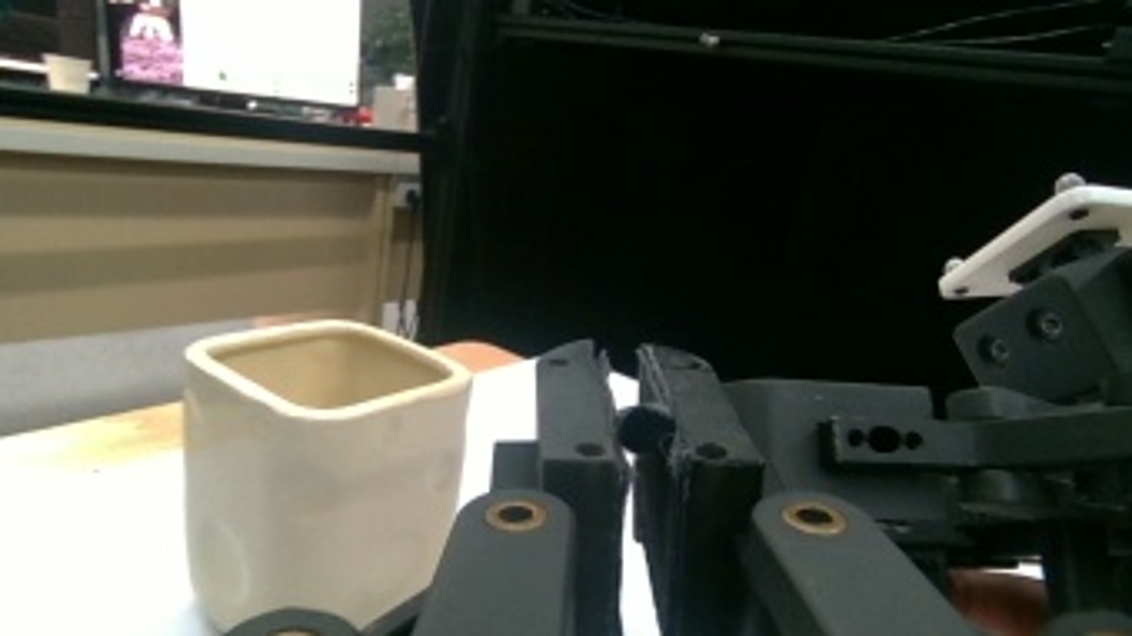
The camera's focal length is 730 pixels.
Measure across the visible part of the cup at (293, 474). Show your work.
Real span ≈ 9.5 cm
Edges: (188, 474), (461, 474)
Span in the image = 461 - 188 = 273 px
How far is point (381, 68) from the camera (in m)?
2.253
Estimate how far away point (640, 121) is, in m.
1.346
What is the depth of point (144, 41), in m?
1.812
